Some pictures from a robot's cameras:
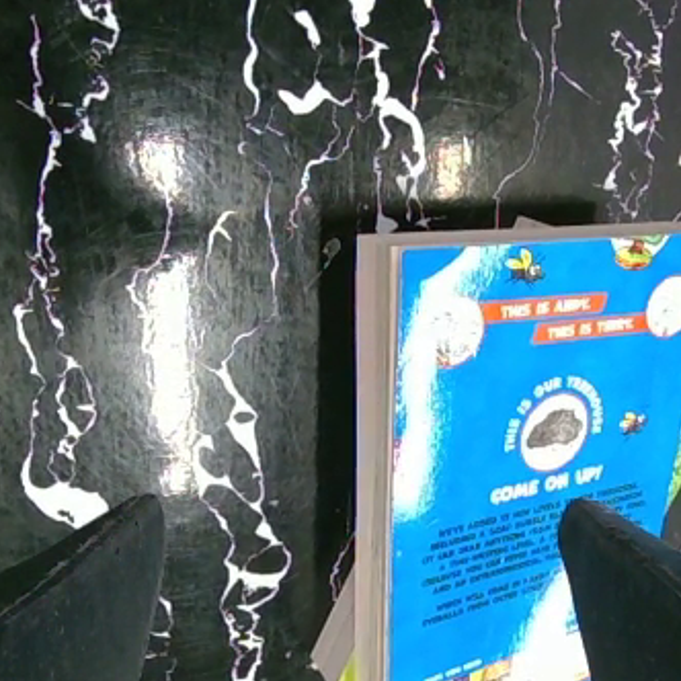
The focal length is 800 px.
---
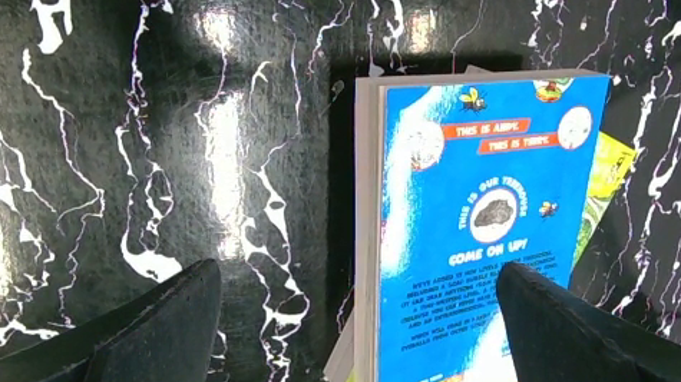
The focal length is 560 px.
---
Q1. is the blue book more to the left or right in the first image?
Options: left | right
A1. right

